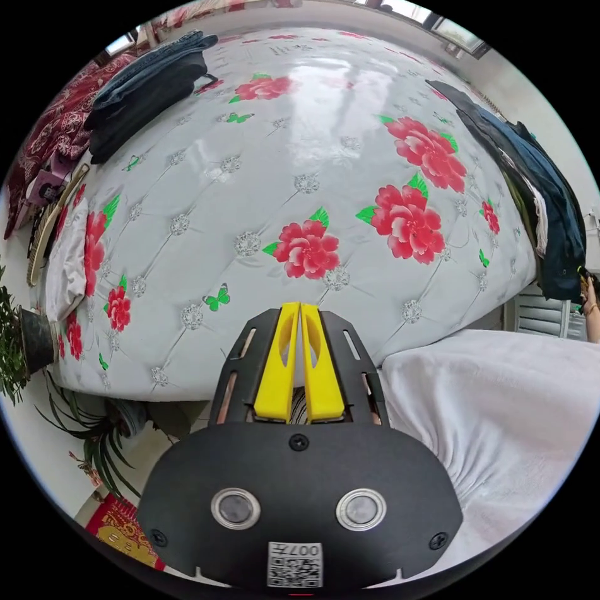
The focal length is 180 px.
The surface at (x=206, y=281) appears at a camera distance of 22.4 cm.
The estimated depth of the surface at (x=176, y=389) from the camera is 22.0 cm.
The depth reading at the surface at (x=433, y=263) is 23.0 cm.
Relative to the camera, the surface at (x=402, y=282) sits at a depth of 22.8 cm.
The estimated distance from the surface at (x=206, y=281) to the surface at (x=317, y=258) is 15.3 cm.
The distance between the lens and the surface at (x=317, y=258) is 22.7 cm.
